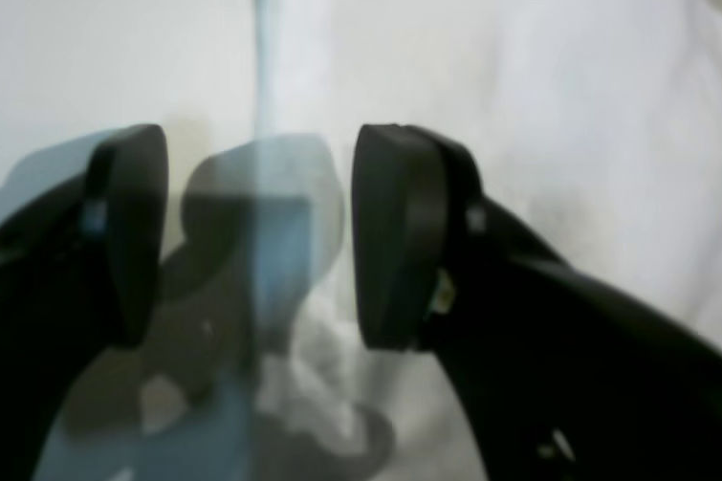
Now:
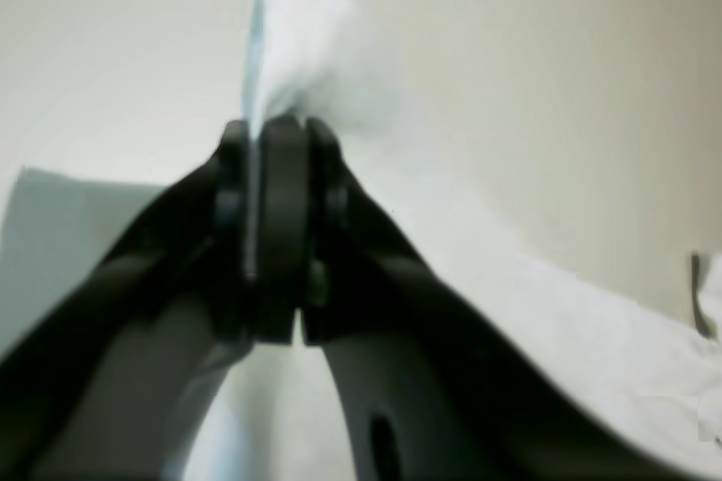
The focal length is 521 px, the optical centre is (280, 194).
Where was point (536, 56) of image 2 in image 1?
out of view
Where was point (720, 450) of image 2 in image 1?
out of view
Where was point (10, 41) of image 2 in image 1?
out of view
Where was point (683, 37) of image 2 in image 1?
out of view
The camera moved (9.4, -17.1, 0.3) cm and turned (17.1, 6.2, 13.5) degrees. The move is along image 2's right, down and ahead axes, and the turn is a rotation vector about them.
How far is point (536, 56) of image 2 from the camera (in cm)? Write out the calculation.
Same point in image 1: out of view, so can't triangulate
Estimated depth ~ 41.6 cm
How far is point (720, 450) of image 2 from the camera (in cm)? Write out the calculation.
Same point in image 1: out of view, so can't triangulate
Estimated depth ~ 35.7 cm
